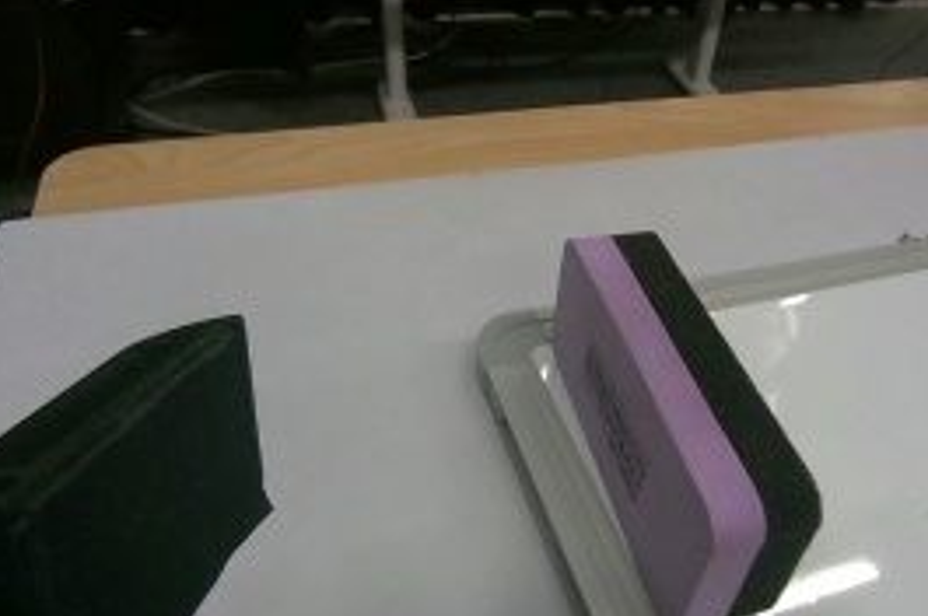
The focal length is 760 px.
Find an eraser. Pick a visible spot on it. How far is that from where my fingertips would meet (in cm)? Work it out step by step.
Where the fingertips would meet: at (618, 369), depth ~ 11.4 cm
Eraser: at (716, 502), depth ~ 16.2 cm
Forward = object depth - fingertip depth = 16.2 - 11.4 = 4.8 cm
Right of the fingertips ~ 2.5 cm
Down from the fingertips ~ 3.1 cm
Straight-line distance = sqrt(forward**2 + right**2 + down**2) = sqrt(4.8**2 + 2.5**2 + 3.1**2) = 6.2 cm
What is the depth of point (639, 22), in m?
2.277
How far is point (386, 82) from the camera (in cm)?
181.7
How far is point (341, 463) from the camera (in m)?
0.233
